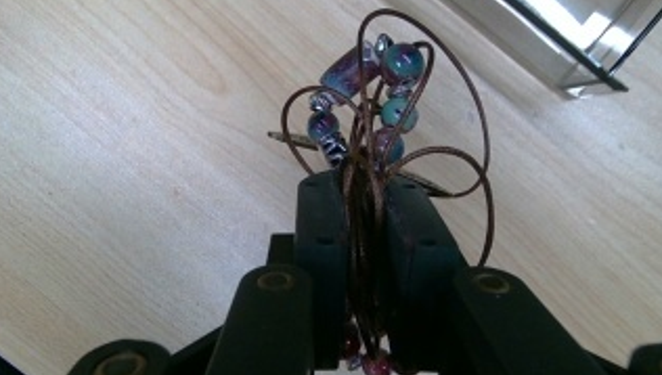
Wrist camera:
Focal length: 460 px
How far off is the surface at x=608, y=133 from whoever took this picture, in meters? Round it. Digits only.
0.16
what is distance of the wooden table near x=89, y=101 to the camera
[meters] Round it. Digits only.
0.16
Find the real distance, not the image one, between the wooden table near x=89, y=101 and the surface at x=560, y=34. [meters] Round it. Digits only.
0.16
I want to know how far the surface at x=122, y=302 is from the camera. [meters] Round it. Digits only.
0.17
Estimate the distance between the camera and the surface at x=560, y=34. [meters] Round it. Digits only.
0.13
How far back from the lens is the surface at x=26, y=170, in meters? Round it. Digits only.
0.16
